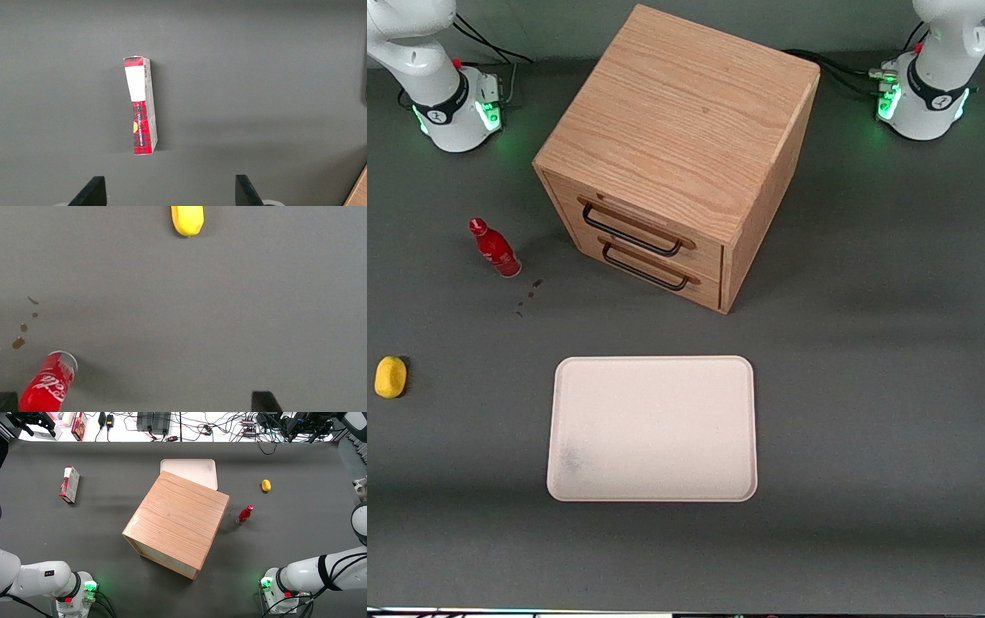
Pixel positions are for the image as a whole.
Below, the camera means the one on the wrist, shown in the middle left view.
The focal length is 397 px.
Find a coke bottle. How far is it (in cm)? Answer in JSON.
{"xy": [45, 395], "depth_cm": 50.1}
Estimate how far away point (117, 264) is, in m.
0.589
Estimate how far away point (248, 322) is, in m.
0.608
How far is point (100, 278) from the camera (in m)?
0.593
